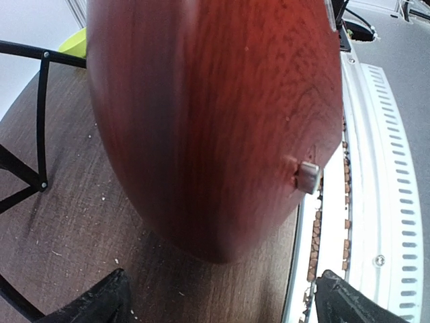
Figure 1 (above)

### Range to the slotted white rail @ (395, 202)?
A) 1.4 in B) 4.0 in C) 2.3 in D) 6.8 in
D

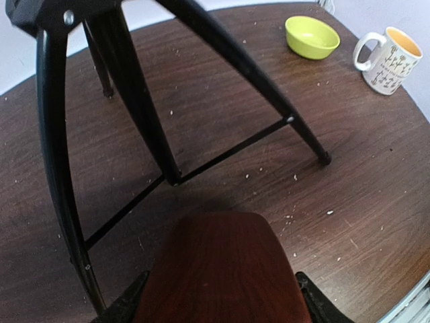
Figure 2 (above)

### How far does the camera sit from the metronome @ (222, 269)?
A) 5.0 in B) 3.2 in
B

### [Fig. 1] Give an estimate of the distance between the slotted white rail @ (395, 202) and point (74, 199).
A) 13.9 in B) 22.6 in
A

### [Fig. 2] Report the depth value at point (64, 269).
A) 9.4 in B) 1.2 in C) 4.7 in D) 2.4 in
A

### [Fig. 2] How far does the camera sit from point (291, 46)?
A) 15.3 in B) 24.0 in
A

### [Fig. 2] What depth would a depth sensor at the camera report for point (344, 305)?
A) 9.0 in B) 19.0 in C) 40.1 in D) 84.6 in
A

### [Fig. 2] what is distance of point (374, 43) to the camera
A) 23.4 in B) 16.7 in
B

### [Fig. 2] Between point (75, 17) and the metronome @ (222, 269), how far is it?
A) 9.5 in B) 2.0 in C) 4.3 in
C

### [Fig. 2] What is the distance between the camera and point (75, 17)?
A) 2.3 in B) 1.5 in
A

